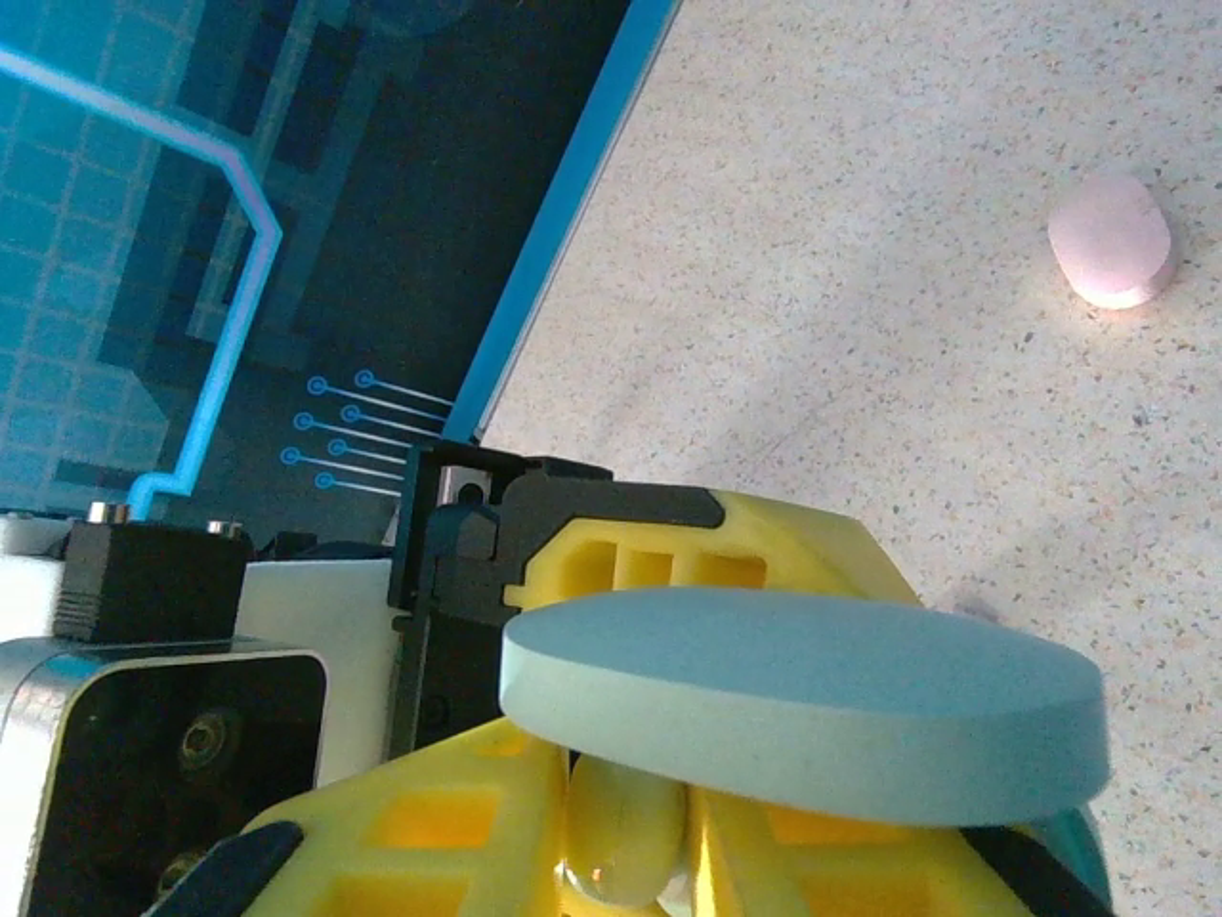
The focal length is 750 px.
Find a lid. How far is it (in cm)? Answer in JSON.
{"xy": [802, 700], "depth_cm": 5.6}
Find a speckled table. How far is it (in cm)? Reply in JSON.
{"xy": [917, 287], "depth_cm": 40.8}
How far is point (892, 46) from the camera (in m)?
0.45
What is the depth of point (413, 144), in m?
0.63
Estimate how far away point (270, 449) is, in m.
0.68
